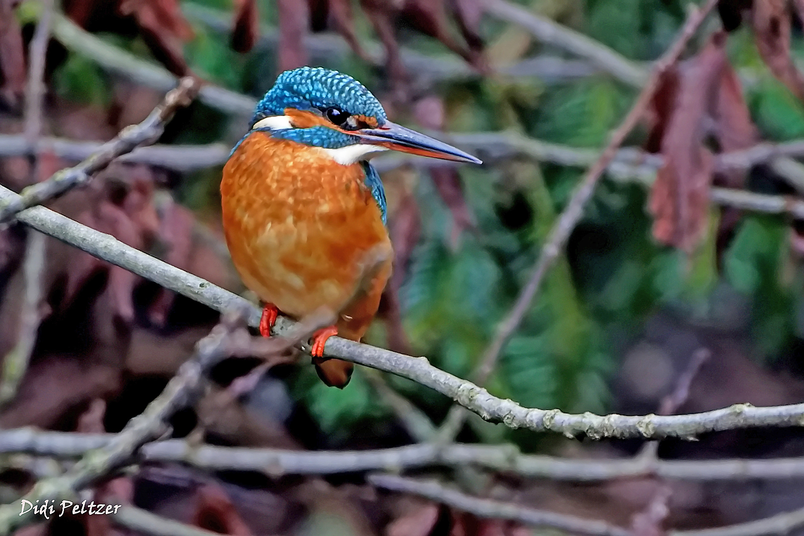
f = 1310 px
The longest visible dimension of the dried brown leaf seen at (688, 153) is 3.4 inches.
Seen from the camera, the dried brown leaf seen at (688, 153) lies at a depth of 20.8 inches.
Measured point to point, the dried brown leaf seen at (688, 153) and the kingfisher seen at (317, 204) are 6.1 inches apart.
